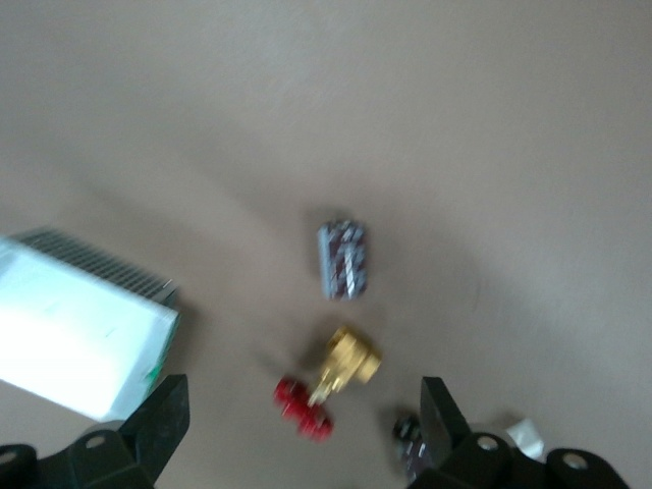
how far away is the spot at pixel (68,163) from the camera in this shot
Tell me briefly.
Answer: About 273 mm from the camera.
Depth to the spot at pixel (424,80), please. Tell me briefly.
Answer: 251 mm or so.
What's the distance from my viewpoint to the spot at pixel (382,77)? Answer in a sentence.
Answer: The depth is 252 mm.
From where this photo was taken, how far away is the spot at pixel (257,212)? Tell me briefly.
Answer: Roughly 276 mm from the viewpoint.
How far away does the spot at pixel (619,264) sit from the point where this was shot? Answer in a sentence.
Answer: It's roughly 273 mm from the lens.
